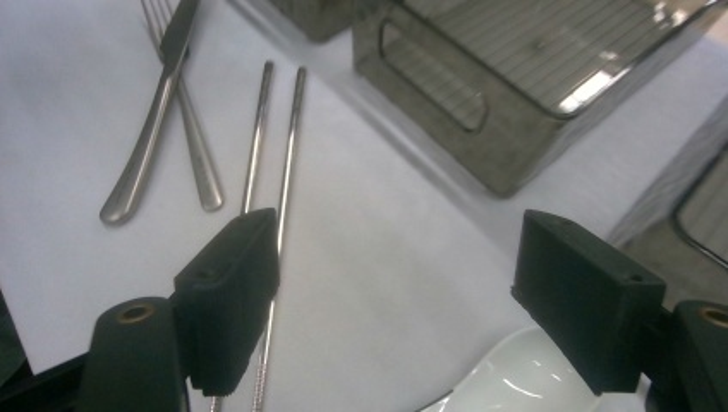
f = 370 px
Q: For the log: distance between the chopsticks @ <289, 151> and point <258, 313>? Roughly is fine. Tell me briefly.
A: Around 17 cm, point to point.
